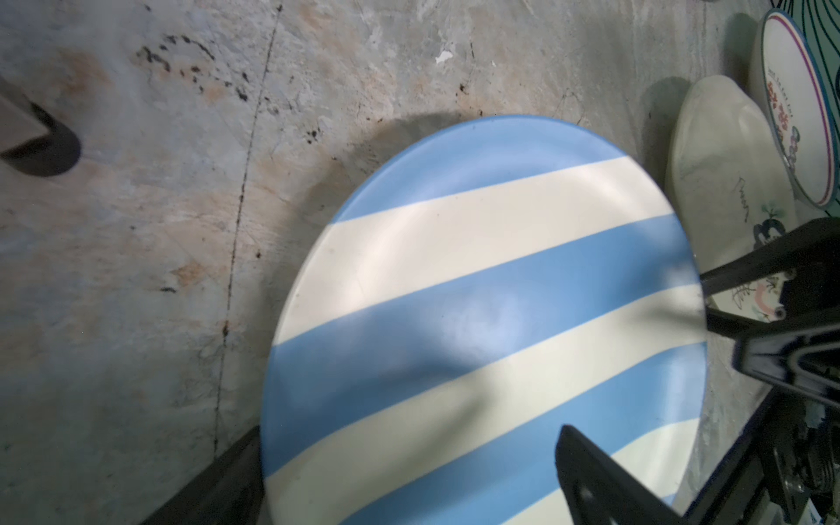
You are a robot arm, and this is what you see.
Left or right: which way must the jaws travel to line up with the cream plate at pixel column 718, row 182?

right

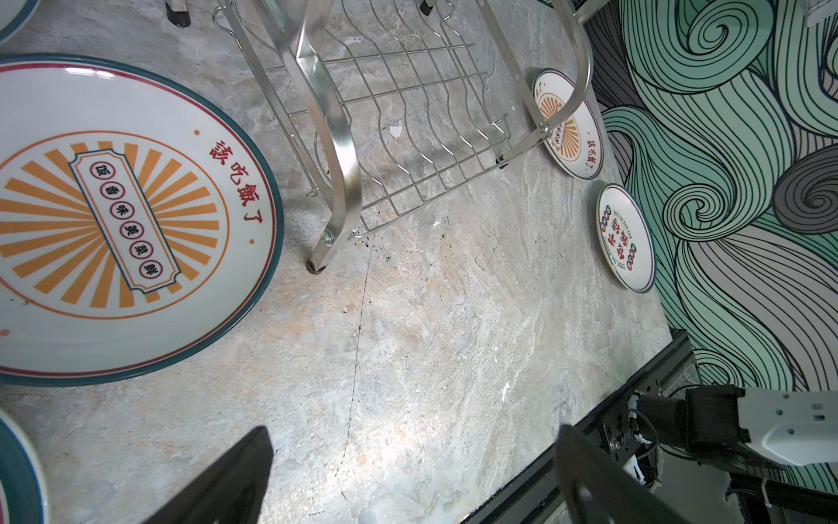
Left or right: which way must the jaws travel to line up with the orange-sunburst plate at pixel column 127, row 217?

left

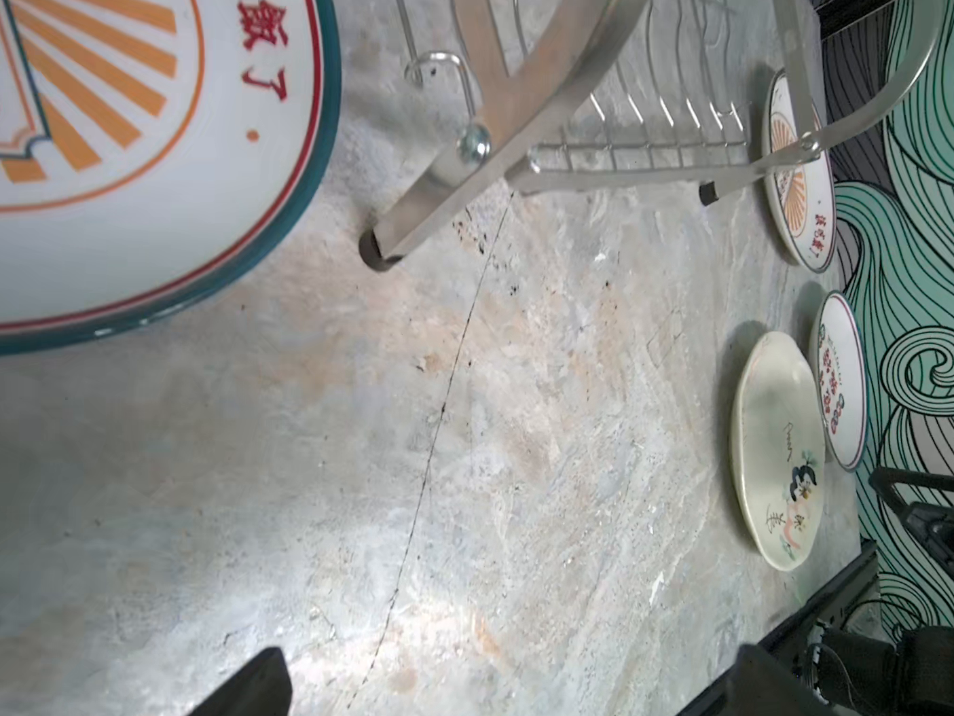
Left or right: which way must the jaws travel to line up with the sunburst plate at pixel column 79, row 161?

left

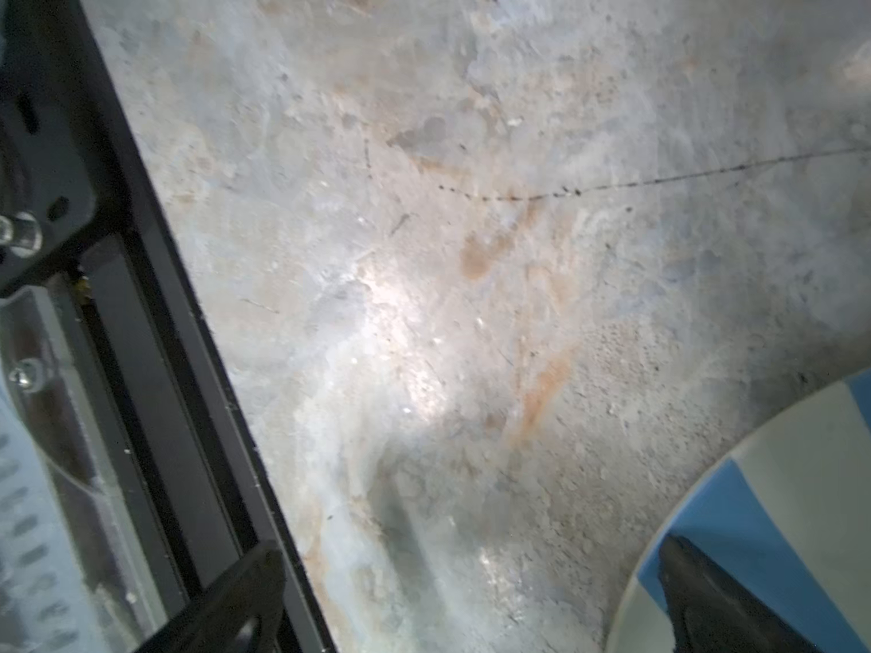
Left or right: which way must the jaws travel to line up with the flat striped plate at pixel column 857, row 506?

right

